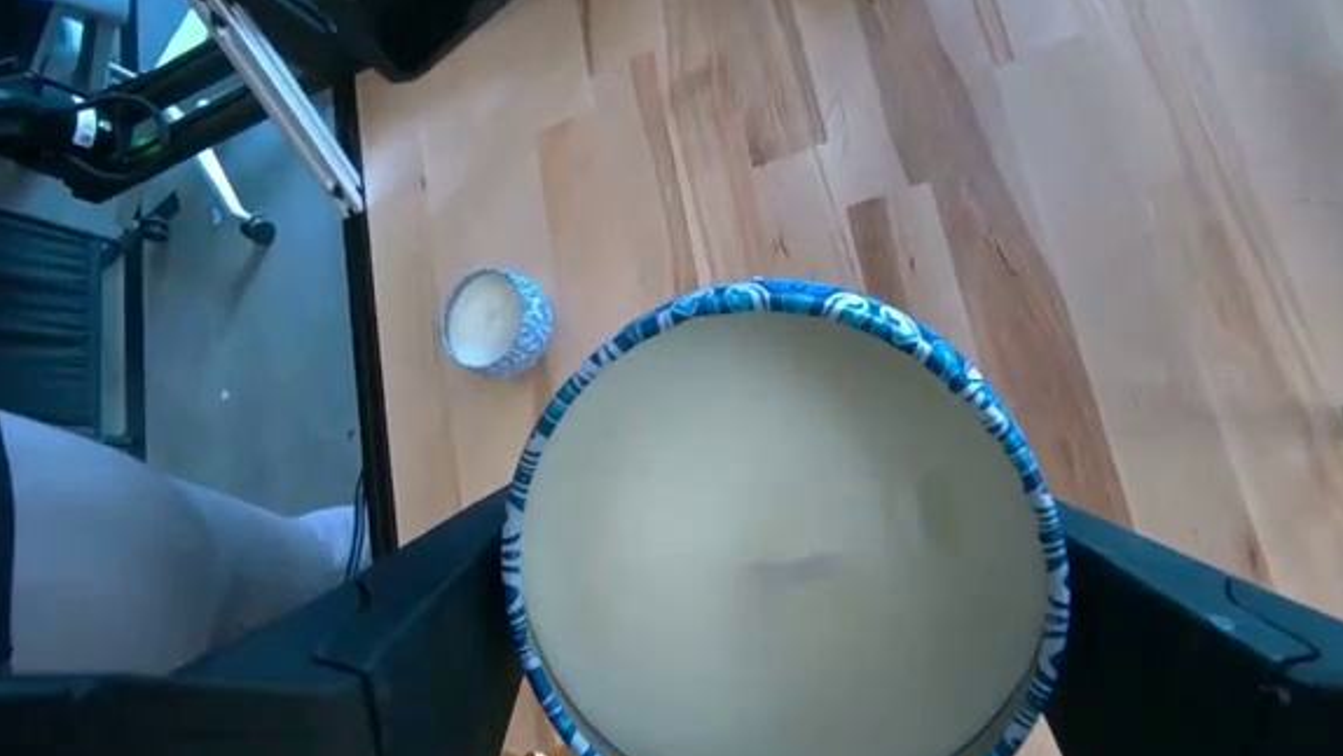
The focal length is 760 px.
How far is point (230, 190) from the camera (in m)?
1.790
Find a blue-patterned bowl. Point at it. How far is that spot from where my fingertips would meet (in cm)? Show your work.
Where the fingertips would meet: at (780, 510), depth ≈ 10.9 cm
Blue-patterned bowl: at (787, 539), depth ≈ 9.0 cm
Forward = object depth − fingertip depth = 9.0 − 10.9 = -1.9 cm
Right of the fingertips ≈ -0.1 cm
Down from the fingertips ≈ 0.0 cm
Total distance = √(forward² + right² + down²) = √((-1.9)² + (-0.1)² + 0.0²) = 1.9 cm
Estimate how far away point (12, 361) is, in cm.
177.9
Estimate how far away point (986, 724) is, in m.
0.084
